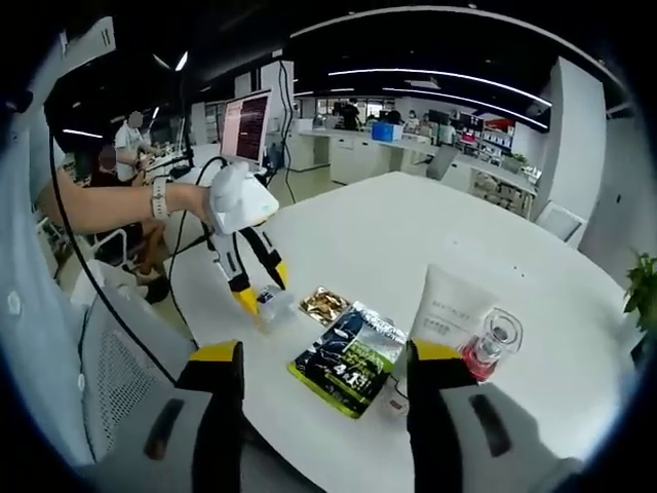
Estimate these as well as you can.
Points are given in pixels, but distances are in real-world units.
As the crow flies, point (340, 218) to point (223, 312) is 0.408 metres.
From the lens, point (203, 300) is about 0.345 metres away.
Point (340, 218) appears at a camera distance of 0.615 metres.
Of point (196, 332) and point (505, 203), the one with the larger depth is point (505, 203).
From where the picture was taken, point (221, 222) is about 0.227 metres away.
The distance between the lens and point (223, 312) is 0.326 metres.
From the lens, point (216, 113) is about 4.167 metres away.
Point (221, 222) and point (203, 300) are 0.203 metres apart.
